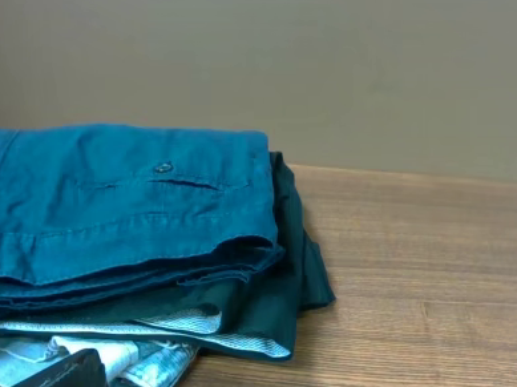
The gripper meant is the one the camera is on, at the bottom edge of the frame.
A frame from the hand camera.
my fingertips and the blue garment seen at [88, 212], less than 40 centimetres apart? Write 1 for yes and 0 for no. -> 1
